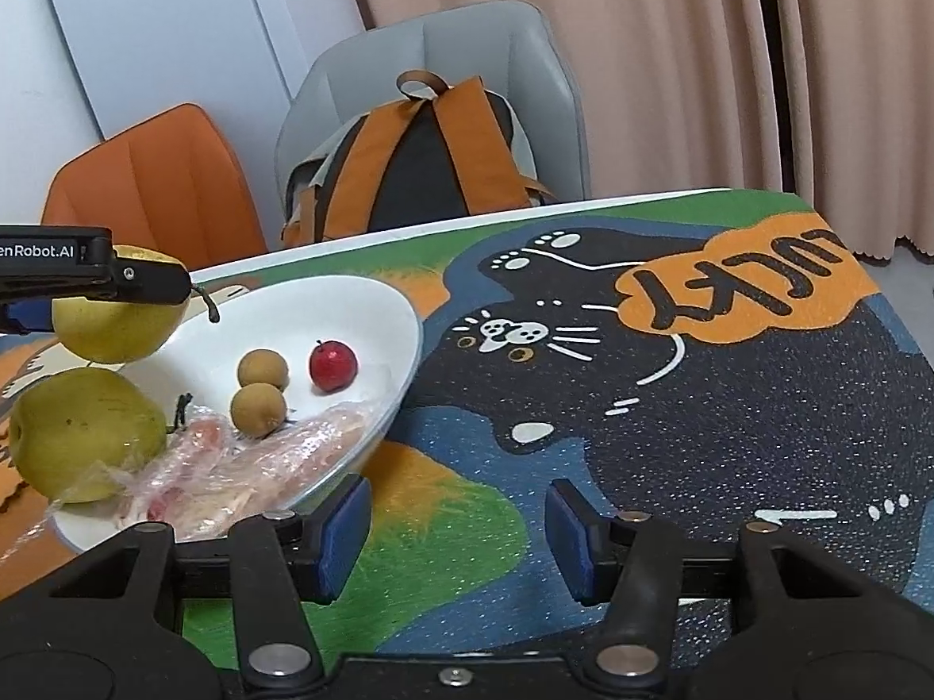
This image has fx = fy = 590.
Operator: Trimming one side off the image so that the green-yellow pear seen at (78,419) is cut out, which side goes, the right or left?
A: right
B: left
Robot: B
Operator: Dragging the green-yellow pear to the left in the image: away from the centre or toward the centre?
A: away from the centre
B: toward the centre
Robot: A
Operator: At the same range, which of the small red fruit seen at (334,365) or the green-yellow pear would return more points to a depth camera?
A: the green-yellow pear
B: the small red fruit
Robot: A
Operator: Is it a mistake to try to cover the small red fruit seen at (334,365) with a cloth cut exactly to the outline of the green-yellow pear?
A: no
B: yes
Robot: A
